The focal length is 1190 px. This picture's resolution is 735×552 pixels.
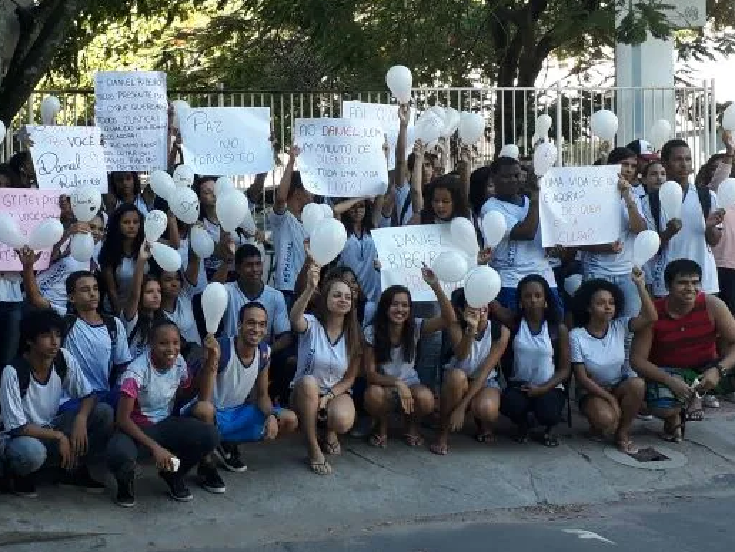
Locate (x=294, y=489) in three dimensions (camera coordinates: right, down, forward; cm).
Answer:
(-42, 121, 678)

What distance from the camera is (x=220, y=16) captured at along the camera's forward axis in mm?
15428

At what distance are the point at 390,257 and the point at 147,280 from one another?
5.04ft

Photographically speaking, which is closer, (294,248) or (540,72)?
(294,248)

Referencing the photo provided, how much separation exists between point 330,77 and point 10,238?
20.2ft

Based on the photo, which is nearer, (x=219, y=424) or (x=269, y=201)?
(x=219, y=424)

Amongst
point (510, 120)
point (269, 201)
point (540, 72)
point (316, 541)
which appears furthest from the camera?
point (540, 72)

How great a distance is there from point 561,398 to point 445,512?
142cm

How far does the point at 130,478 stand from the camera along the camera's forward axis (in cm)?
637

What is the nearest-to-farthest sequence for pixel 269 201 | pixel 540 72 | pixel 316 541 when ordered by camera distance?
pixel 316 541 < pixel 269 201 < pixel 540 72

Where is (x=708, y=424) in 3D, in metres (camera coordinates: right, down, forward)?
(2.28, 0.99, 8.38)

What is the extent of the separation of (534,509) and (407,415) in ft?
3.52

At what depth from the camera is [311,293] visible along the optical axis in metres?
7.00

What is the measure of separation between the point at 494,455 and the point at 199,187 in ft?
8.30

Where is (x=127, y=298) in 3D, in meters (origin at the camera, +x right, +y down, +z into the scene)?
(-1.42, 0.14, 6.96)

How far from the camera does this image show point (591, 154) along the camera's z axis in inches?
442

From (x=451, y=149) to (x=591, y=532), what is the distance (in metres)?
4.73

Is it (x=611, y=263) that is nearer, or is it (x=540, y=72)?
(x=611, y=263)

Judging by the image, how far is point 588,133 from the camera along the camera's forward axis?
37.0 feet

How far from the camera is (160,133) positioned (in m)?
8.05

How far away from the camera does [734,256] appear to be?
28.8 feet

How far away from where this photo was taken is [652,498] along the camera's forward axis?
7.05 m

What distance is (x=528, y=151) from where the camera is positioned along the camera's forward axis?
10.9 metres
